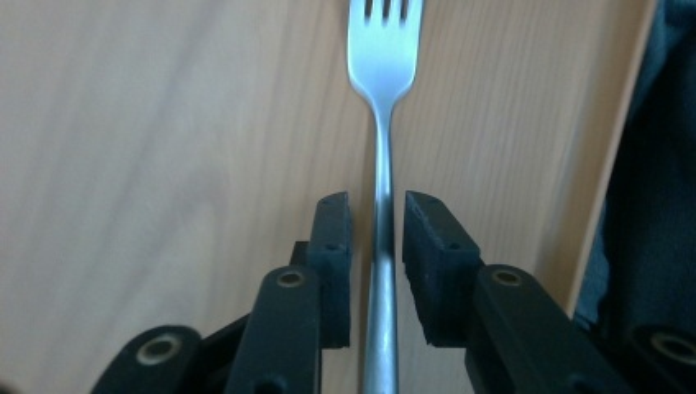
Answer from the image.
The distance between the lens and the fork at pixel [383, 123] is 11.9 centimetres.
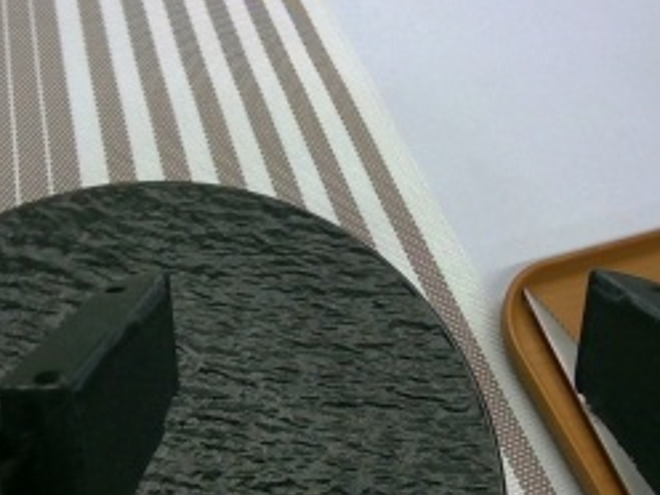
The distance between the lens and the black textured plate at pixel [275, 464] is 17.4 centimetres.
